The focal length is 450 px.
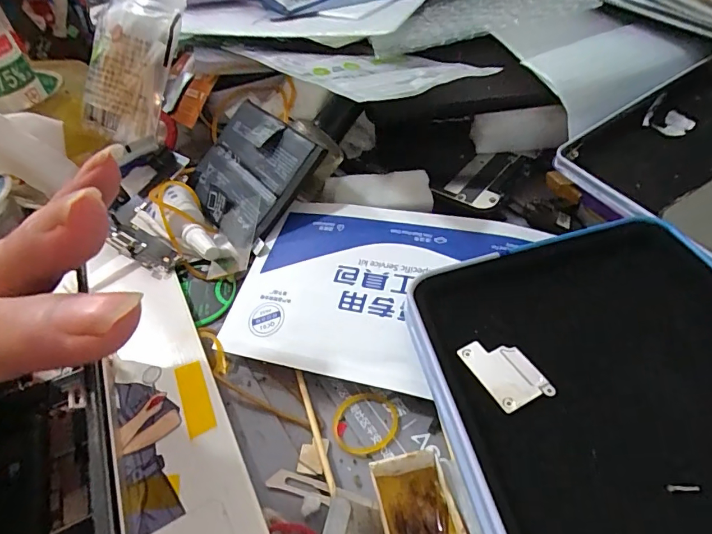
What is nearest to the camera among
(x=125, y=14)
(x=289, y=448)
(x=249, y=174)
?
(x=289, y=448)

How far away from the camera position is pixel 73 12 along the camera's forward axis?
358mm

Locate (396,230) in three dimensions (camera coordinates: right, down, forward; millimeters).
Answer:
(18, -16, 196)

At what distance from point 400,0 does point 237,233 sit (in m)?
0.17

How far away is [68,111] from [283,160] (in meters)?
0.17

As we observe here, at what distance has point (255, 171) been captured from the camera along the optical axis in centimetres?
22.6

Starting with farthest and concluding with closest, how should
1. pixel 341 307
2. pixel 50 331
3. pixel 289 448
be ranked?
pixel 341 307
pixel 289 448
pixel 50 331

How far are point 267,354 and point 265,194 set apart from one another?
0.266 feet

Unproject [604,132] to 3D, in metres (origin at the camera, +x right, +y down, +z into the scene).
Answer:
(0.116, -0.063, 0.208)

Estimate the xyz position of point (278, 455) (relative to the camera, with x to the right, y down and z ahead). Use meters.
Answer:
(-0.027, 0.065, 0.155)

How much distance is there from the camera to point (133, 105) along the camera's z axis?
264 mm

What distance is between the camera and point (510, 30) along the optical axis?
24.6 cm

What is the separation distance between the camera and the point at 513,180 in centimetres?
22.8

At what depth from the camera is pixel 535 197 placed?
0.22m

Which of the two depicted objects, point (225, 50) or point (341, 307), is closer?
point (341, 307)

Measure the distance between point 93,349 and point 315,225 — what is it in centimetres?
12.9

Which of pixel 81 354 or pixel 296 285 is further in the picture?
pixel 296 285

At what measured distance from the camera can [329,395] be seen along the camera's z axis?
170 millimetres

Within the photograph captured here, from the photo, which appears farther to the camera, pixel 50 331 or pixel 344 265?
pixel 344 265

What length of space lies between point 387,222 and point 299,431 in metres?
0.10

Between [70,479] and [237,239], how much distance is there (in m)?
0.12

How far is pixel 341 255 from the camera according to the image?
192 mm

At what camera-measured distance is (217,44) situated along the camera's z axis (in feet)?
0.93
